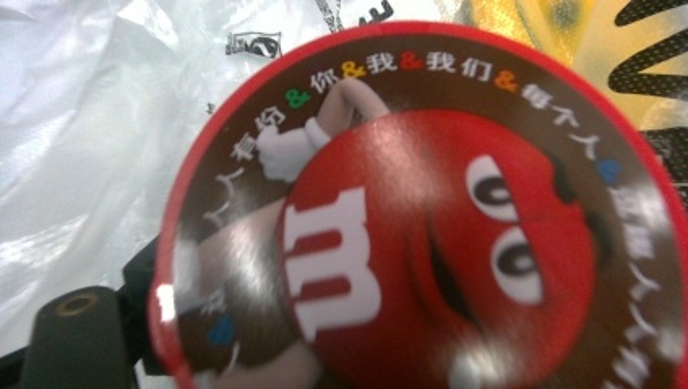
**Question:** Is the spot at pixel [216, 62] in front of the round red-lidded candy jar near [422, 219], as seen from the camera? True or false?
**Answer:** False

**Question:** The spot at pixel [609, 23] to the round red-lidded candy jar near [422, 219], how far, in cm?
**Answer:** 9.9

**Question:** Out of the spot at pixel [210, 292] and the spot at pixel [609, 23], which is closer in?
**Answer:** spot at pixel [210, 292]

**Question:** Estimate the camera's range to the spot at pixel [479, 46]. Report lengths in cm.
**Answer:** 4.4

